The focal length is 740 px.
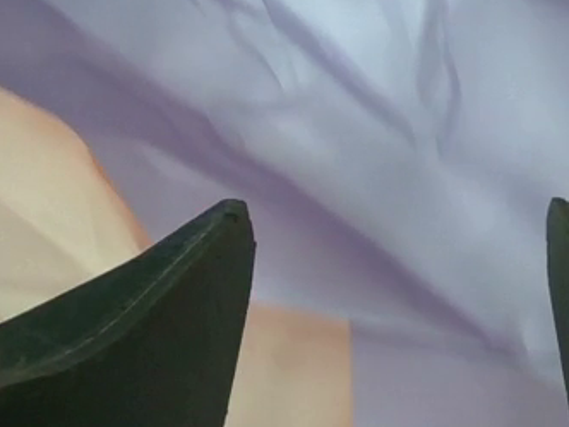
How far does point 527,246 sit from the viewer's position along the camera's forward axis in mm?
218

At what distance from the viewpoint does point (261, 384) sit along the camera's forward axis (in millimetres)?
284

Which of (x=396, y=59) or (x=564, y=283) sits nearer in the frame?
(x=564, y=283)

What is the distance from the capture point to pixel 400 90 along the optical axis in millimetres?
241

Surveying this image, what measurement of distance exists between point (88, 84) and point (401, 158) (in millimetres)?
130

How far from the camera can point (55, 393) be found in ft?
0.241

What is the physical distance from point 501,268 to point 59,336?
0.165m

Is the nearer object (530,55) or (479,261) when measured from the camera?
(530,55)

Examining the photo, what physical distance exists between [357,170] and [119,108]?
0.100 metres

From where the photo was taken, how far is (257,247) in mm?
259

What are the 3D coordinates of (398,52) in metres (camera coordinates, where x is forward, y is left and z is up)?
(0.236, -0.038, 0.053)

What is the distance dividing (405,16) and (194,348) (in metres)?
0.153

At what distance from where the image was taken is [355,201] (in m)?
0.256

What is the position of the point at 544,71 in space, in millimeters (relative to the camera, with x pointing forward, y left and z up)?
(200, -75, 41)

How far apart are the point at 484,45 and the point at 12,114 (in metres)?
0.177

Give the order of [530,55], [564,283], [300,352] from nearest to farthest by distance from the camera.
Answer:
[564,283], [530,55], [300,352]

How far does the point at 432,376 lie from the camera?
25.3cm

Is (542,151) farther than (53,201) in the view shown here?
No

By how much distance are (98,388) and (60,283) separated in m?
0.188

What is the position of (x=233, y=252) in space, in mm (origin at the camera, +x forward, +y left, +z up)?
(140, 9, -7)

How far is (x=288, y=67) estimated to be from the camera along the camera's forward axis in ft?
0.880

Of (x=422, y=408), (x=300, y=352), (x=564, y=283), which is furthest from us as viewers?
(x=300, y=352)

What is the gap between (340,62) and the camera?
0.252 metres
